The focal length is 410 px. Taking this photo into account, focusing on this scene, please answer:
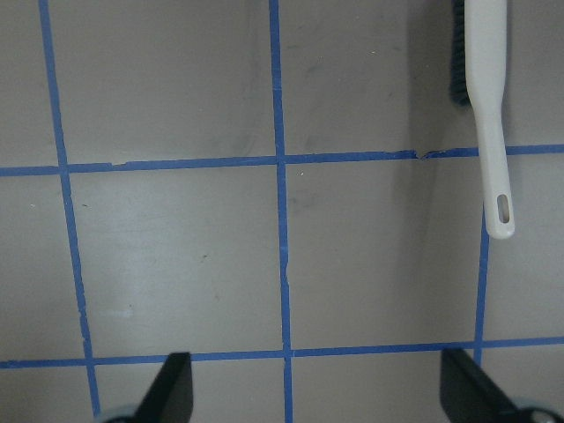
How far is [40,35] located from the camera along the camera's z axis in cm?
43.0

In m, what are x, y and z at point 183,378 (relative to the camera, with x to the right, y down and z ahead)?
(-0.034, 0.055, 0.133)

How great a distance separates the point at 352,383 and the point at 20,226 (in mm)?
442

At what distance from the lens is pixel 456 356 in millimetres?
137

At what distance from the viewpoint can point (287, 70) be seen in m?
0.44

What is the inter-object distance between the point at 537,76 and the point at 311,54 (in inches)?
9.84

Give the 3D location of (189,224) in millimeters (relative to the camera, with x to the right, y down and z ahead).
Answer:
(-113, 18, 473)

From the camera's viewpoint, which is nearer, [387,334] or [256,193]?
[256,193]

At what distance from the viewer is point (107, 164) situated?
1.502ft

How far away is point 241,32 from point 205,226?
0.22 m

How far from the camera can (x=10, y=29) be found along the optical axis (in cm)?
42.8

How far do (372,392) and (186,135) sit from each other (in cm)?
39.2

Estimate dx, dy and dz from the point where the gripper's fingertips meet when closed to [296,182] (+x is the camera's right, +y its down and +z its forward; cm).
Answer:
(0.0, -9.0, 30.6)

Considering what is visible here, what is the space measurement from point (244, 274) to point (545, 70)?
408mm

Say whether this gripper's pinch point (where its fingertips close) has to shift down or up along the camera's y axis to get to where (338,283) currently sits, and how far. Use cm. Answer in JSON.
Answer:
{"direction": "down", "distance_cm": 3.0}

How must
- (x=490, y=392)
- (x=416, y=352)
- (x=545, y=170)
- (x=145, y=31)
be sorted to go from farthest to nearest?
(x=416, y=352) → (x=545, y=170) → (x=145, y=31) → (x=490, y=392)

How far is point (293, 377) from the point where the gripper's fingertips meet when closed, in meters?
0.39

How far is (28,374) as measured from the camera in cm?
50.8

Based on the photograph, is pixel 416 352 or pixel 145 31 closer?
pixel 145 31

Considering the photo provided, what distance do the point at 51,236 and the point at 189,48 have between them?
10.53 inches

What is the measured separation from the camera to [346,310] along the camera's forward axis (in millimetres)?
497

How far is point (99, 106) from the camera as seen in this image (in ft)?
1.46

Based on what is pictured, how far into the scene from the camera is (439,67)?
0.44 metres

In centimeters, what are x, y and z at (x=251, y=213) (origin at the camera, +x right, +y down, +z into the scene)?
(-4.1, 0.6, 47.2)

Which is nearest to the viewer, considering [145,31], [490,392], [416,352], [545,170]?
[490,392]

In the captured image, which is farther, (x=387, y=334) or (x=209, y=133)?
(x=387, y=334)

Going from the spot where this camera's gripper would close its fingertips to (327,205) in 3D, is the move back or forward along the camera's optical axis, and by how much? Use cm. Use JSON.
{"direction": "forward", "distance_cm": 31.1}
